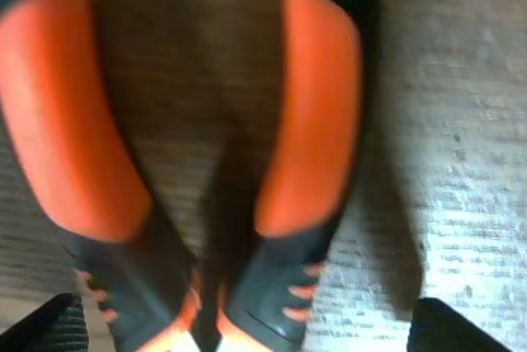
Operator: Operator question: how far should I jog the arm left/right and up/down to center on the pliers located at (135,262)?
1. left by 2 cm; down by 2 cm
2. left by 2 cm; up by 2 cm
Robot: 2
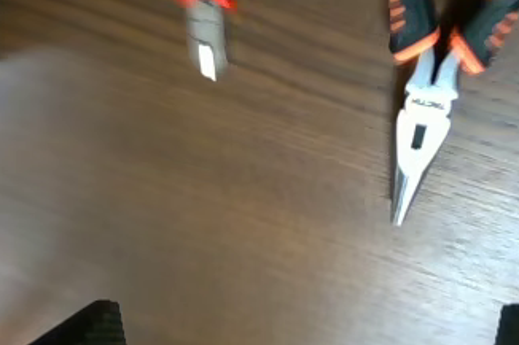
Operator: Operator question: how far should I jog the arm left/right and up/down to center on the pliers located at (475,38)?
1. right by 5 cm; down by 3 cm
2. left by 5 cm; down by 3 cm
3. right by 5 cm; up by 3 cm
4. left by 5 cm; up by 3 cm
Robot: 3
